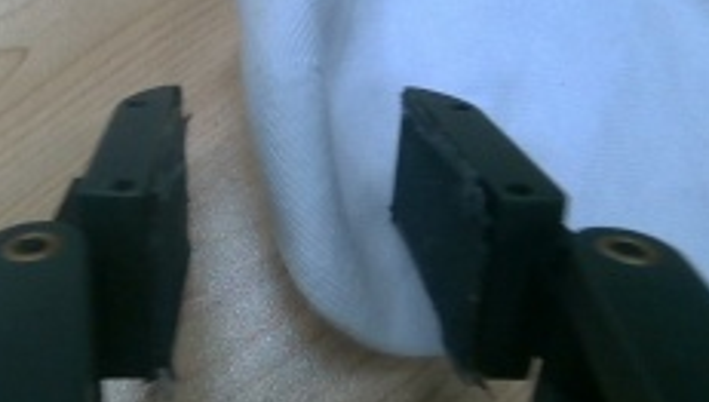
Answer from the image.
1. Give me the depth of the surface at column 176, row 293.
88 millimeters
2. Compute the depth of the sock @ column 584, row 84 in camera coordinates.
132 millimeters
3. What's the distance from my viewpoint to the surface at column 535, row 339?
82 millimeters
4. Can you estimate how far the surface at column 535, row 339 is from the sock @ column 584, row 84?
66 millimeters
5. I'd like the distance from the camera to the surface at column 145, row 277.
75 millimeters
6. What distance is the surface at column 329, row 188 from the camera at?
91 millimeters
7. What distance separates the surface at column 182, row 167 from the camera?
94 millimeters
